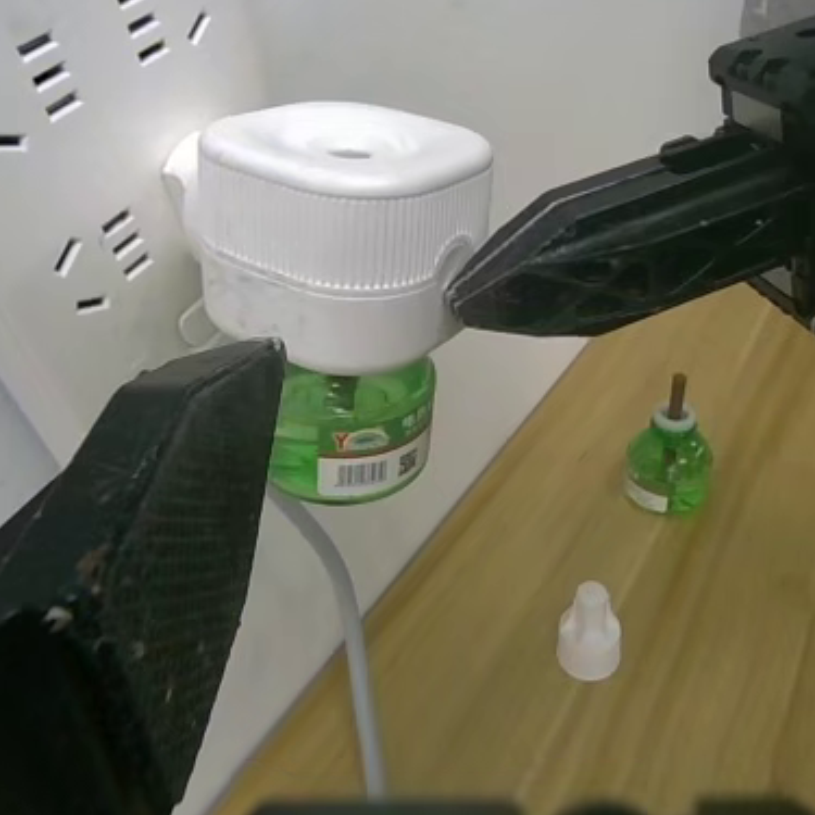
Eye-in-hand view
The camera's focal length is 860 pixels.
what depth is the bottle located at (350, 442) at
Roughly is fine.
I'd say 18 centimetres.
What distance separates the small white cap located at (587, 633) from the camera? Roughly is fine.
Looks like 35 centimetres.
